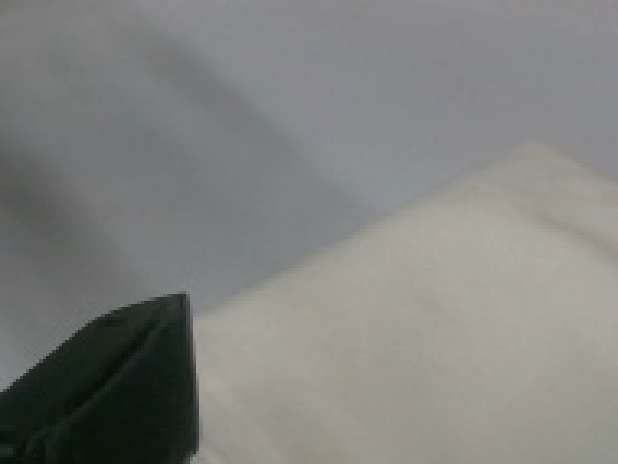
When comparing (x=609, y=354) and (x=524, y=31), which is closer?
(x=609, y=354)

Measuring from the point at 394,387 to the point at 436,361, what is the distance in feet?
0.045

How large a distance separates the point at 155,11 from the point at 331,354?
0.253 meters

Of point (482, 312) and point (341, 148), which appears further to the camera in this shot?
point (341, 148)

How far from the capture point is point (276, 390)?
0.189 meters

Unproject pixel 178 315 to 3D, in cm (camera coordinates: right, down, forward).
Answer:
(-1.4, 0.9, 8.1)

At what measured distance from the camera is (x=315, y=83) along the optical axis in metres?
0.338

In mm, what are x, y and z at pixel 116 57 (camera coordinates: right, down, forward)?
(-87, -81, 358)

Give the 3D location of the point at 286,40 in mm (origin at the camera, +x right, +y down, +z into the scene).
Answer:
(-9, -93, 365)

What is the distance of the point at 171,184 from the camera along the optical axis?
0.955 ft

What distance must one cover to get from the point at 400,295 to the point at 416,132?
0.123 meters

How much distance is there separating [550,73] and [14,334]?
0.257 meters

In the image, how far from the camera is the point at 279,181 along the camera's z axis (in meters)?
0.289

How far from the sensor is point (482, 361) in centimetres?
18.6

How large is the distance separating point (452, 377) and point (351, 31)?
0.764ft

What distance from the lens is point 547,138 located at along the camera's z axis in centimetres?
30.3

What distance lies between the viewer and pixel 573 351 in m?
0.181

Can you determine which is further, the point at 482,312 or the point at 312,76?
the point at 312,76

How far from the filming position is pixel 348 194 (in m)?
0.282

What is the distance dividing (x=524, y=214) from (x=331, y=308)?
0.069 m

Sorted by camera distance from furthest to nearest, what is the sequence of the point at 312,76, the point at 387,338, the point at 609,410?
the point at 312,76 > the point at 387,338 > the point at 609,410

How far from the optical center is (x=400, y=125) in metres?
0.313

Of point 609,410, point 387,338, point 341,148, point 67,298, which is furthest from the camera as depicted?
point 341,148
